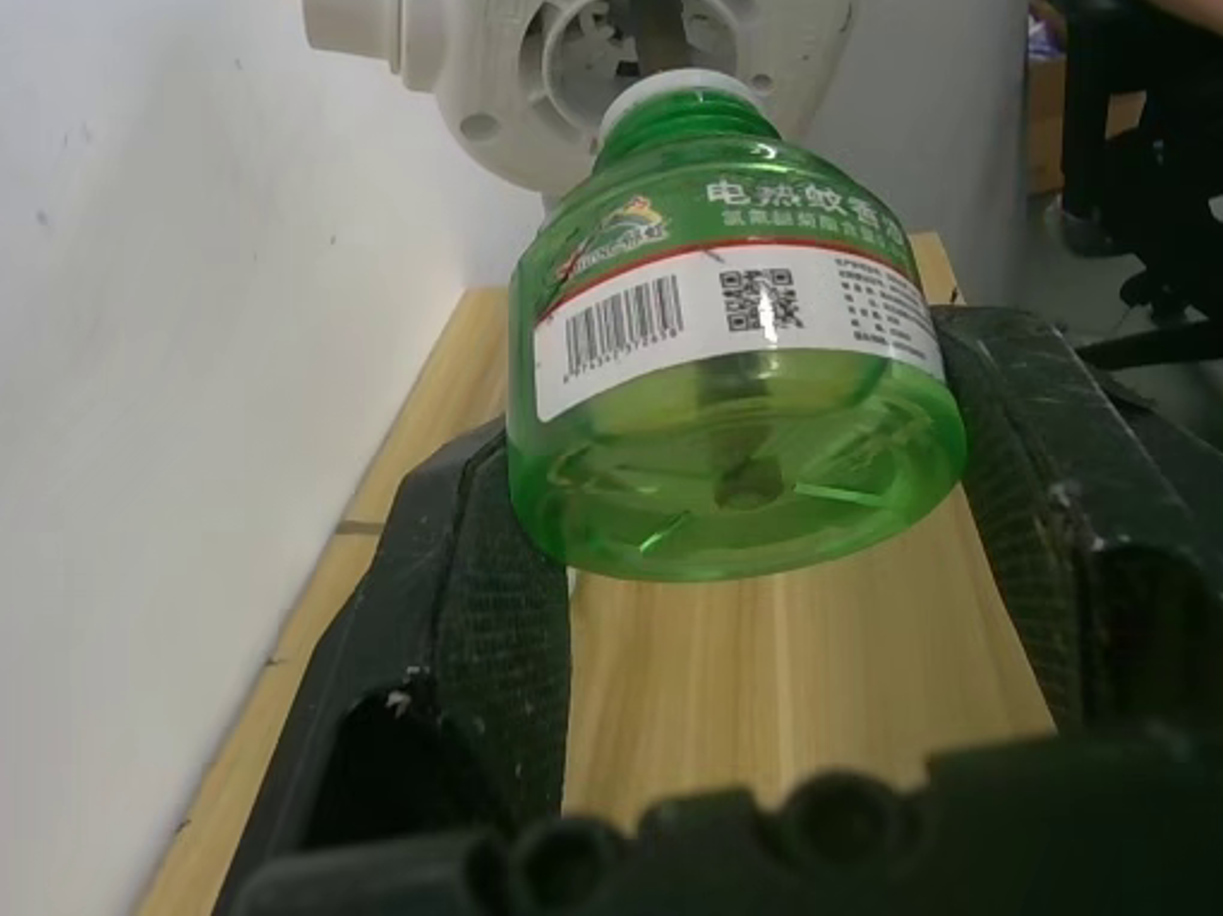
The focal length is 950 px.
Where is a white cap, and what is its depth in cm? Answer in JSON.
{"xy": [679, 77], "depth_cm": 10.3}
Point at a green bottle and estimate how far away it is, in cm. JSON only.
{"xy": [734, 406], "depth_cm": 7.2}
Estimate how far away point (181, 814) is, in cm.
31.7
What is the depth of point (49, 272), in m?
0.292
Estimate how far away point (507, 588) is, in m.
0.076
